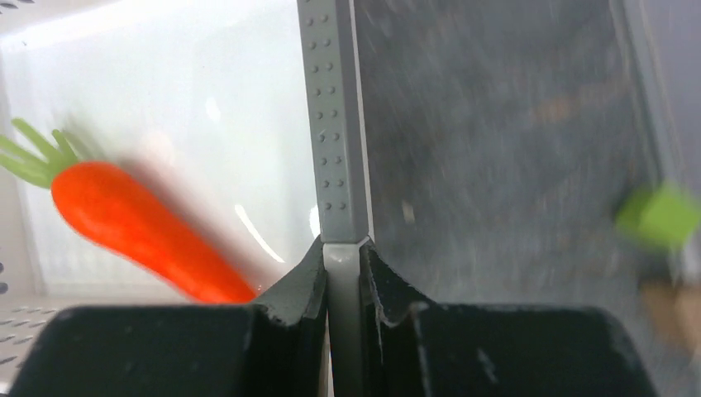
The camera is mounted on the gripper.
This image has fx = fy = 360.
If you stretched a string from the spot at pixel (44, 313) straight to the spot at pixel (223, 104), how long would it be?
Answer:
201 mm.
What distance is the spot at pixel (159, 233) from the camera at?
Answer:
201 mm.
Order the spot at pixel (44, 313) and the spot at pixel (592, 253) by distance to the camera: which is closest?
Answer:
The spot at pixel (592, 253).
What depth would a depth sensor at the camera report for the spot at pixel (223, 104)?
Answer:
220 mm.
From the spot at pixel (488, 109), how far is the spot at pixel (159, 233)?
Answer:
216 mm.
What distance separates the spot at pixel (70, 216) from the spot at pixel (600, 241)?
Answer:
310 mm.
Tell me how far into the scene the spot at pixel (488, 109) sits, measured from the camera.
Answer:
233 mm.
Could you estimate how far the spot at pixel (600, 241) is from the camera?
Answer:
216 mm.
